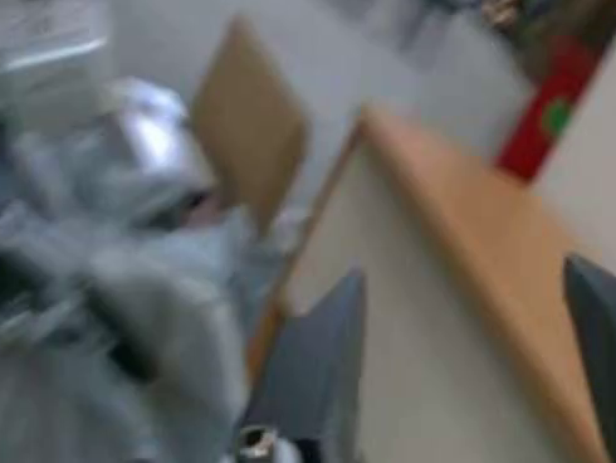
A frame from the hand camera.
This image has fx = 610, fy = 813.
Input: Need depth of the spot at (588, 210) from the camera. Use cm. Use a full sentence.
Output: The range from the camera to the spot at (588, 210) is 69.9 cm.
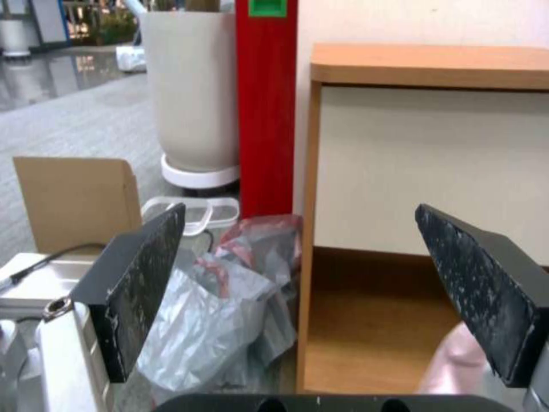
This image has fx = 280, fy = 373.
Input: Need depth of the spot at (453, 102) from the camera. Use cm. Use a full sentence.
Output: The range from the camera to the spot at (453, 102) is 27.5 cm.
